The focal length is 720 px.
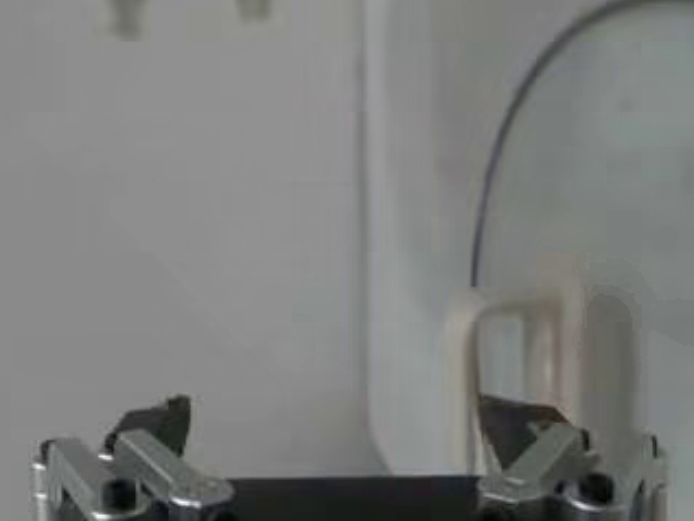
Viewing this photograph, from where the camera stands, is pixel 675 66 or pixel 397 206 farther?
pixel 397 206

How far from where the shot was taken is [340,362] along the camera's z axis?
71.4 cm

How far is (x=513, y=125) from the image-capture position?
353 millimetres

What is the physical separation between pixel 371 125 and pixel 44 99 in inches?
11.32

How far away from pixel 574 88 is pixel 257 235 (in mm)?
418

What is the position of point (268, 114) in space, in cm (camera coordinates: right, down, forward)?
(-7.3, -13.3, 64.9)

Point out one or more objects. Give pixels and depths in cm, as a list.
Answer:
- handle [537, 357]: 26.3 cm

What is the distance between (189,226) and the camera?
65.7cm

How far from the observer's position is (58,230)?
634mm

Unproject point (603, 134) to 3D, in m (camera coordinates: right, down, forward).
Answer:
(0.097, -0.048, 0.279)

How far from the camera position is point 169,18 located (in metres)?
0.61

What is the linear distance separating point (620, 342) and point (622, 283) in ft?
0.07

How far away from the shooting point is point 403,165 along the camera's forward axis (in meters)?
0.55

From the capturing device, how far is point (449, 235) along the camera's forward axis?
0.46 m

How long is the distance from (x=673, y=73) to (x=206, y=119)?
1.538ft

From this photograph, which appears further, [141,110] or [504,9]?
[141,110]

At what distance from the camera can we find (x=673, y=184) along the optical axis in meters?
0.24

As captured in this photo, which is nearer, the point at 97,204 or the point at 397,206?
the point at 397,206
